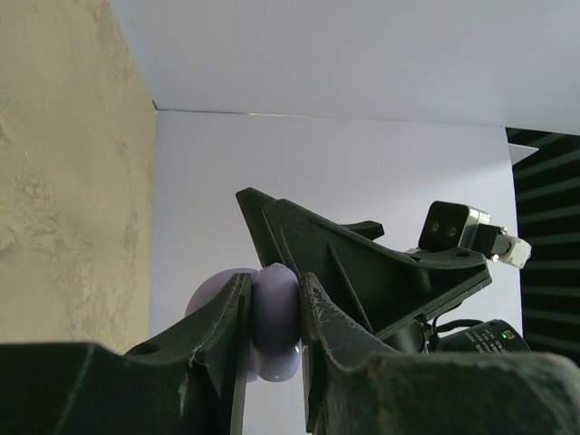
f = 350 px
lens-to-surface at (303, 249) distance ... 0.170 metres
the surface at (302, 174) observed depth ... 0.844 metres
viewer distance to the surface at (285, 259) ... 0.168 metres
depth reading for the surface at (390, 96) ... 0.793 metres
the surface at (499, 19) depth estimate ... 0.569 metres
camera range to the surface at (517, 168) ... 2.244 metres
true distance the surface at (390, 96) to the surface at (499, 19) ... 0.259 metres
